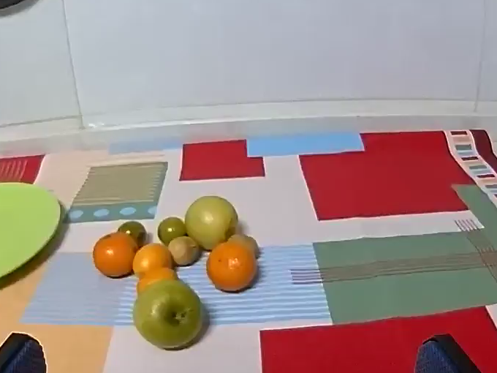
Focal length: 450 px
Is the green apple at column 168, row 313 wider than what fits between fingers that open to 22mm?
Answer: yes
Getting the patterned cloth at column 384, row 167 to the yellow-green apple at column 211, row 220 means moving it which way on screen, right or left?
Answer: left
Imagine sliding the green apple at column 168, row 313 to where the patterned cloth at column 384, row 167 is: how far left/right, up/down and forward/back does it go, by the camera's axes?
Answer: right by 235mm; up by 119mm; forward by 242mm
